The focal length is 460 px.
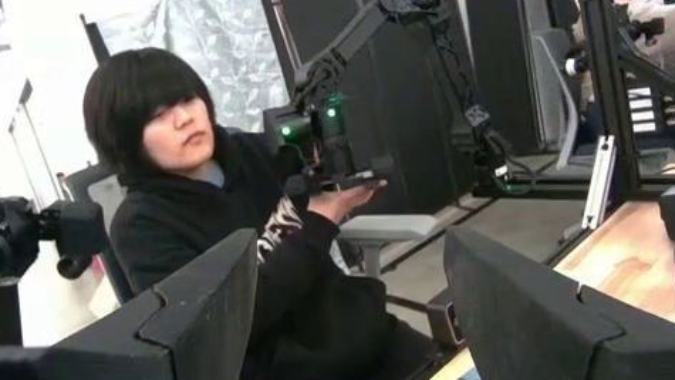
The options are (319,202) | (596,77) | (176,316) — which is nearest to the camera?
(176,316)

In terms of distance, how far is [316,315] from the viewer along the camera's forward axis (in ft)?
2.004

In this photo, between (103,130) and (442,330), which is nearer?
(442,330)

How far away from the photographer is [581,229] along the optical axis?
0.711m

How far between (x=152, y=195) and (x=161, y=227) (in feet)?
0.178

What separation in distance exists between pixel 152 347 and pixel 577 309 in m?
0.058

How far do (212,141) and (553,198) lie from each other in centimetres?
63.7

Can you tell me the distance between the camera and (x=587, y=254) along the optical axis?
62.6 cm

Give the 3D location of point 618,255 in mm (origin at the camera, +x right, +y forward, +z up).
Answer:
(355, 600, -82)

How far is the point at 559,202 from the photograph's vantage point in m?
0.878

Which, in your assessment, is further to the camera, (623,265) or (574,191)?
(574,191)

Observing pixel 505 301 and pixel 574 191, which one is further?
pixel 574 191

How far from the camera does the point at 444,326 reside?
494mm

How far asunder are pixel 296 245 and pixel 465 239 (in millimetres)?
506

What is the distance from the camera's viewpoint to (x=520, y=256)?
87mm

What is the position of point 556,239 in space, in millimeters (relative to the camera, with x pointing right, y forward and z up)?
(346, 748, -78)

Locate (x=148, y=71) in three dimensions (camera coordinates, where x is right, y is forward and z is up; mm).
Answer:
(-273, 649, 170)

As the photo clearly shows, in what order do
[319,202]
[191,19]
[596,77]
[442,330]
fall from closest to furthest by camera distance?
[442,330]
[319,202]
[596,77]
[191,19]

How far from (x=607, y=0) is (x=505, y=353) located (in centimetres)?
79.7

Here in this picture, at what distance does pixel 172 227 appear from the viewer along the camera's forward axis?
0.630 metres

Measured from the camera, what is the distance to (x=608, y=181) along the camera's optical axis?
2.366 ft

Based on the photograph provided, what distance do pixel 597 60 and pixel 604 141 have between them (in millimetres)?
128

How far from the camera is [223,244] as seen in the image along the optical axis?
0.098 m
